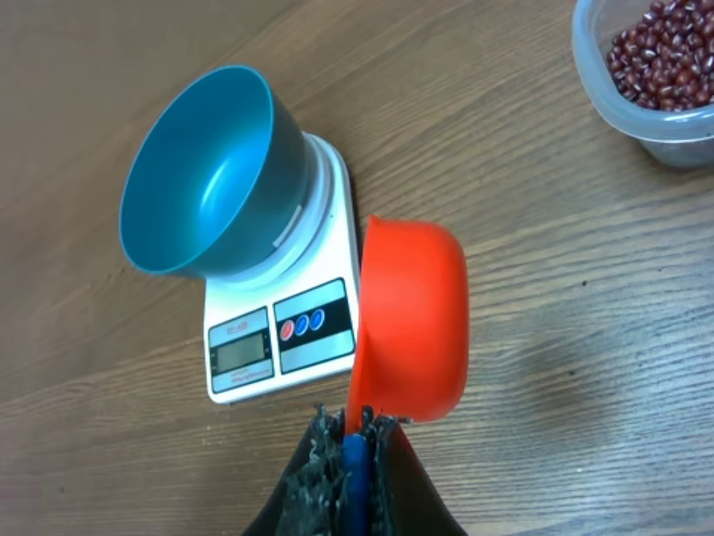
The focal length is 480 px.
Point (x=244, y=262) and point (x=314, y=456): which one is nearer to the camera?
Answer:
point (x=314, y=456)
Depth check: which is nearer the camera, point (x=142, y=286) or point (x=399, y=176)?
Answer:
point (x=399, y=176)
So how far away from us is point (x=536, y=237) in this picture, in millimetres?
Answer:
298
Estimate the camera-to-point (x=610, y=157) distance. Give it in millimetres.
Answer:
288
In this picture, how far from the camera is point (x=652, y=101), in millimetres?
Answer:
245
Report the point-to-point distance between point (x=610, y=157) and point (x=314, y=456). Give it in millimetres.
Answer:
284
